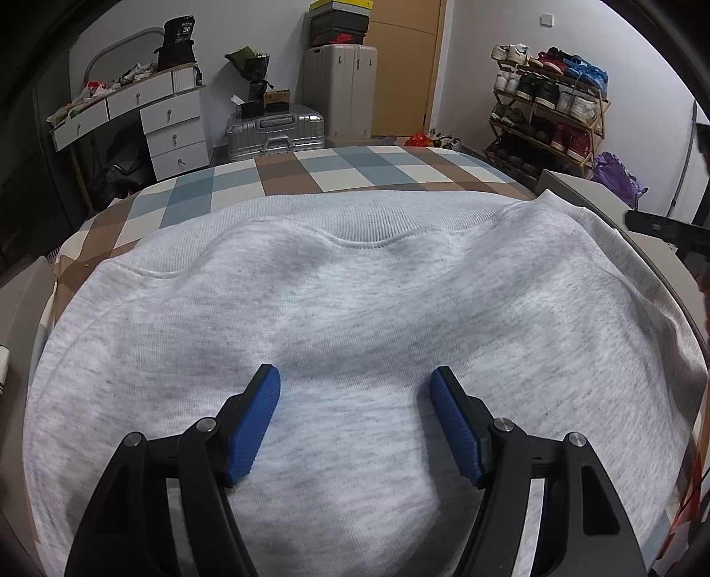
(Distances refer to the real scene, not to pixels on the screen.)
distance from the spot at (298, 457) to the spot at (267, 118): 139 centimetres
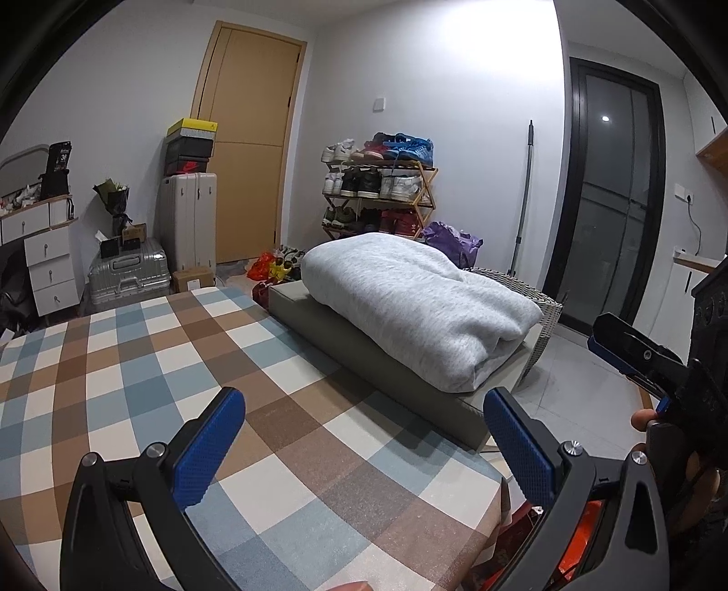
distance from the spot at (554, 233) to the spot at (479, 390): 142 centimetres
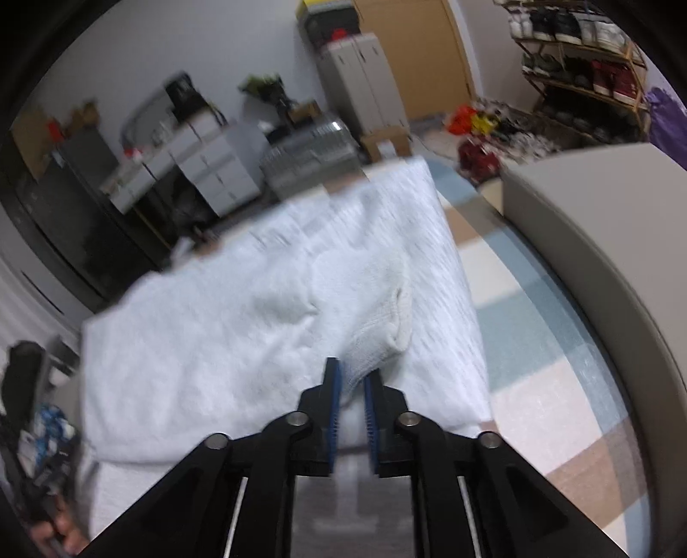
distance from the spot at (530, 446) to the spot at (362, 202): 21 centimetres
